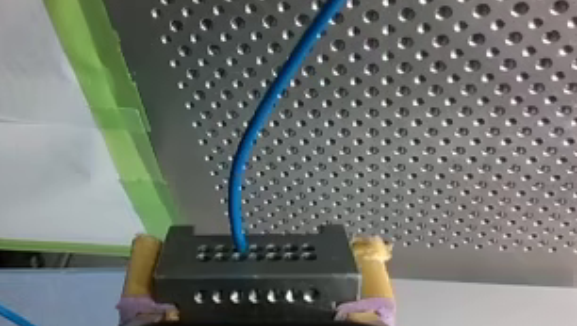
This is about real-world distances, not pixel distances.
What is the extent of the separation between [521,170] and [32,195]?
16.99 inches

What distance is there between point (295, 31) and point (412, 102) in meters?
0.10

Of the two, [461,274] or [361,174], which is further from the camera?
[461,274]

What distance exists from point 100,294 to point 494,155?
45.2 centimetres

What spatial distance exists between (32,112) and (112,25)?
129mm

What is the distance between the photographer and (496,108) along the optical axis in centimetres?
38.1

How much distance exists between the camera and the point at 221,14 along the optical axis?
13.55 inches

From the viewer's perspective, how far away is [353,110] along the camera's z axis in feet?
1.30

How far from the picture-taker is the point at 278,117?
40.8 centimetres

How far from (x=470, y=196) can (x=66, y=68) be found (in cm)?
31.9

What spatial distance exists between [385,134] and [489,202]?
113mm

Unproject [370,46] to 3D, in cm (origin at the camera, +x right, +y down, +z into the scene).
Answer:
(5.0, -7.2, 35.4)

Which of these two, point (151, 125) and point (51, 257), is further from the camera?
point (51, 257)

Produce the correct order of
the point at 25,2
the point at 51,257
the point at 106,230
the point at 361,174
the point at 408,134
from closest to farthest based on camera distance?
the point at 25,2 → the point at 408,134 → the point at 361,174 → the point at 106,230 → the point at 51,257

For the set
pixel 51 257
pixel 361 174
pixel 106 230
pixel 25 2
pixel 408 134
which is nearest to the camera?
pixel 25 2

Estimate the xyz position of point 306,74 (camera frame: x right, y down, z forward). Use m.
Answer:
(0.012, -0.058, 0.375)

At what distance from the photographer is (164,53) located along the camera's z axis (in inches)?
14.68

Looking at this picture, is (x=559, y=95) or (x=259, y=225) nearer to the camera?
(x=559, y=95)

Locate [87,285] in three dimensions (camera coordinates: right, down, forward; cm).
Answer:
(-22.7, 13.9, 62.9)

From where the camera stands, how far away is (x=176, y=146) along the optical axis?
0.45 meters

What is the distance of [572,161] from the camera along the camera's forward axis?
16.21 inches

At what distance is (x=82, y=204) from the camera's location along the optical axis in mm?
536

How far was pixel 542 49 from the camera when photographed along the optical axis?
0.34 metres
